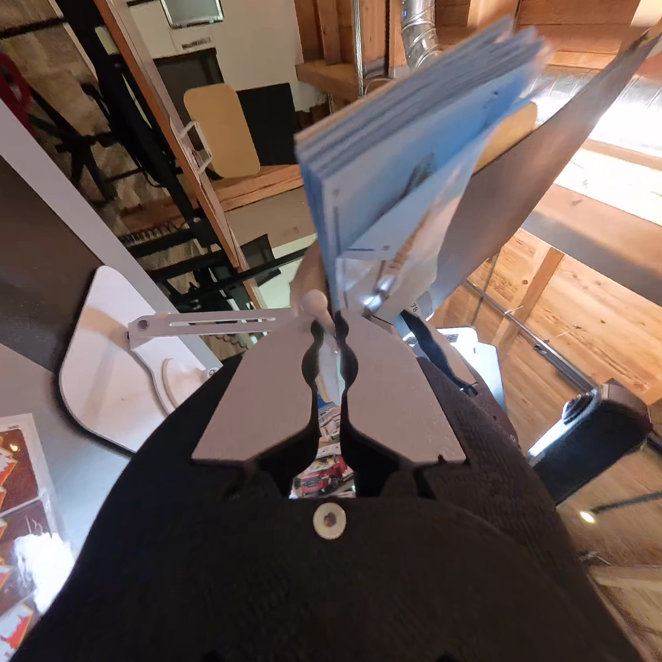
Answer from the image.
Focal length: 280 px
| camera depth of the pale round-ended peg @ (315, 304) | 0.11 metres |
| camera depth of the point at (274, 51) | 4.92 metres |
| the white board @ (107, 358) depth (from camera) | 0.20 metres |
| lens-to-point at (508, 361) distance | 3.78 metres |
| the point at (660, 315)/the point at (183, 49) farther from lens | the point at (183, 49) |
| which farther the point at (117, 408) vs the point at (644, 202) | the point at (644, 202) |
| d(the point at (644, 202), the point at (660, 315)) | 1.14 metres |
